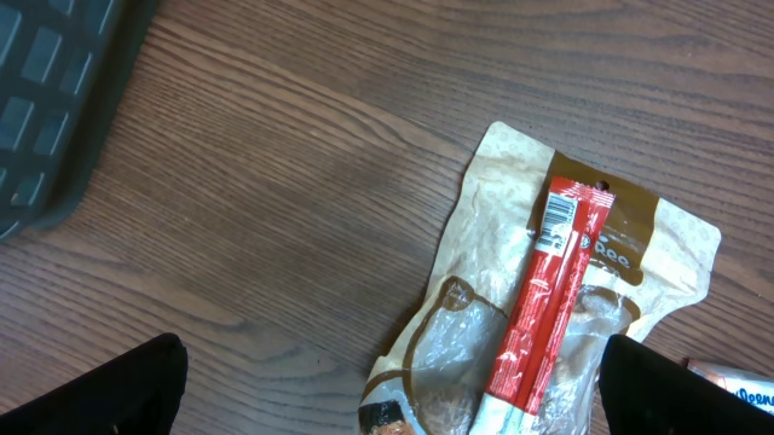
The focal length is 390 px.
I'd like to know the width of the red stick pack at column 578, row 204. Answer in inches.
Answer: Approx. 1 inch
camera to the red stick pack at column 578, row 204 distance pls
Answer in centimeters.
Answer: Approx. 21 centimeters
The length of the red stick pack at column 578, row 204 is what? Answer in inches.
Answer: Approx. 5 inches
